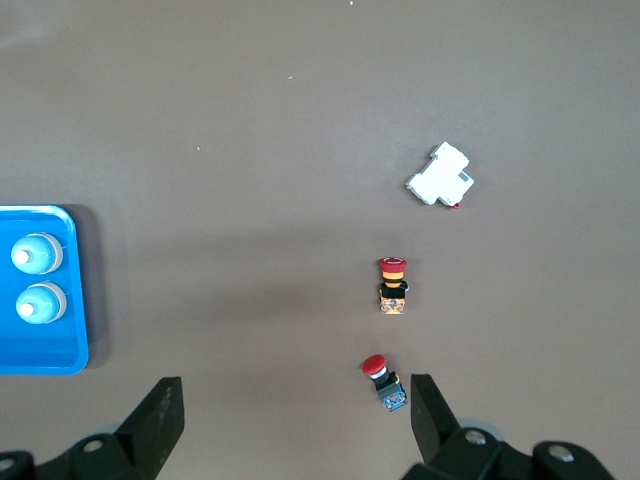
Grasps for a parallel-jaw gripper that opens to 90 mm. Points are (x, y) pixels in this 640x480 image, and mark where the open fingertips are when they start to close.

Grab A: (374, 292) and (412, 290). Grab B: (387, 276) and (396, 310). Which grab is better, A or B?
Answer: A

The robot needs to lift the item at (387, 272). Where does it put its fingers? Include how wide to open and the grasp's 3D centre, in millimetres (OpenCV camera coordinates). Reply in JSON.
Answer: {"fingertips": [[373, 284], [413, 284]], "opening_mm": 57, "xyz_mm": [104, 62, 565]}

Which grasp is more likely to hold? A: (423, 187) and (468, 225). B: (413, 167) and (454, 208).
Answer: B

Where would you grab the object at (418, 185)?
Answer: [[418, 161], [464, 200]]

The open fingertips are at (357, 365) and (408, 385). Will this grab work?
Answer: Yes

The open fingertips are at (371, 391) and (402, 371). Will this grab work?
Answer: Yes

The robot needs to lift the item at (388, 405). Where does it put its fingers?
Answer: [[369, 389], [402, 370]]

